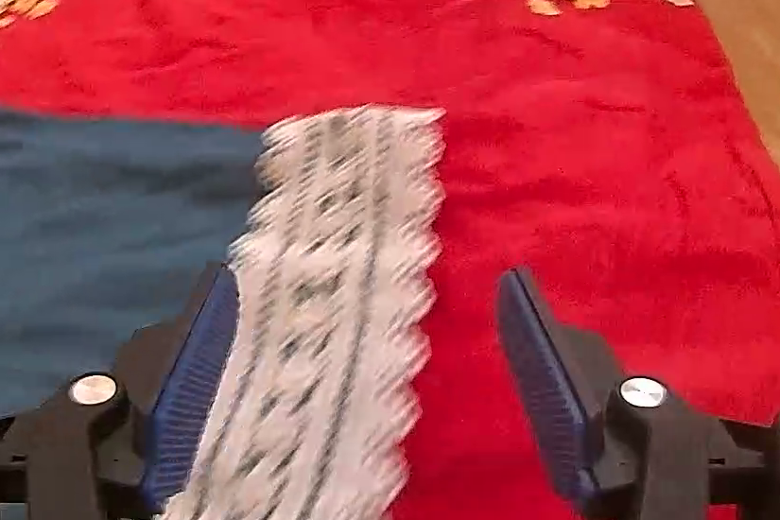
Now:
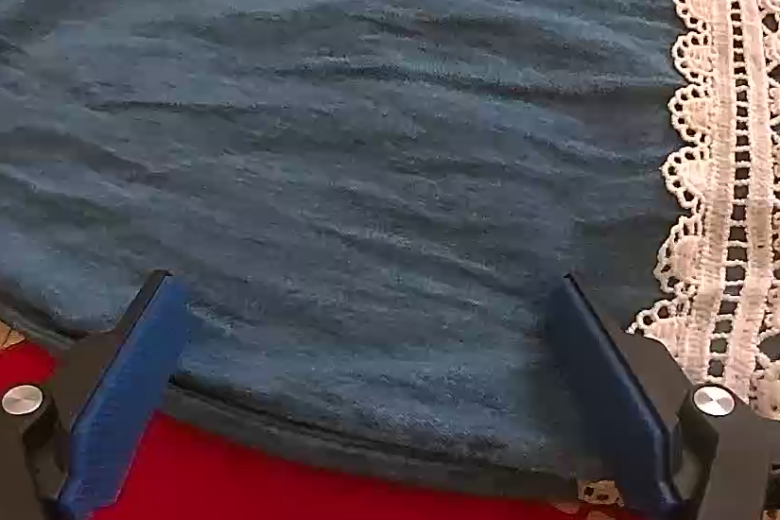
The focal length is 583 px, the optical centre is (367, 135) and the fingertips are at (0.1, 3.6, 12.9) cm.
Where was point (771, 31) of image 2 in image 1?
[297, 305]
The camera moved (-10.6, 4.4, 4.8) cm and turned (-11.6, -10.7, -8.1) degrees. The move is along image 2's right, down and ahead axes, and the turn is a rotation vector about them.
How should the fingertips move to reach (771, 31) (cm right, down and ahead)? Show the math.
Match in image 1: (297, 305)
Lens distortion: too large to triangulate
Depth by eye ≈ 13.2 cm
Right of the camera ≈ 11.2 cm
Down from the camera ≈ -2.9 cm
Offset = (right, down, depth) − fingertips = (11.2, -2.9, 13.2) − (0.1, 3.6, 12.9) = (11.1, -6.5, 0.3) cm
Between the fingers? no
